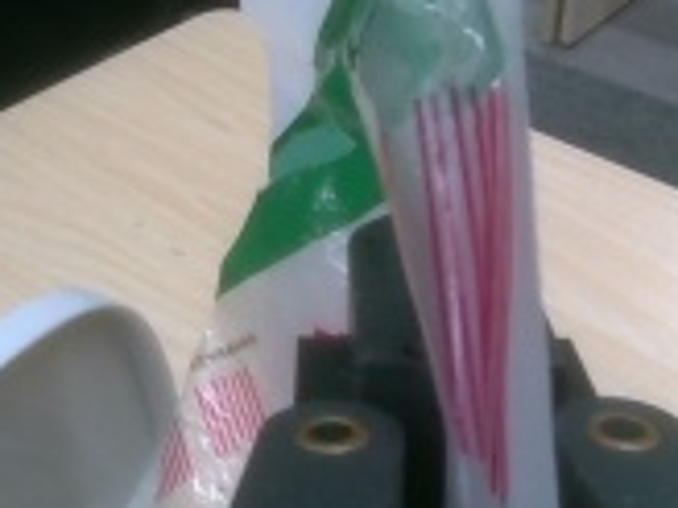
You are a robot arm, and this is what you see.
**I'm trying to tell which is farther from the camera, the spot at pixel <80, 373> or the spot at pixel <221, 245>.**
The spot at pixel <221, 245>.

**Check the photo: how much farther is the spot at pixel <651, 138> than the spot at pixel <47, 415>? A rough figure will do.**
1463 millimeters.

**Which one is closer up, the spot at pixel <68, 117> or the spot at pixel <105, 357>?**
The spot at pixel <105, 357>.

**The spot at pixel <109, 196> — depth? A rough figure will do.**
490 millimeters.

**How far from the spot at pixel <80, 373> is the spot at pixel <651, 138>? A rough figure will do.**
1606 millimeters.

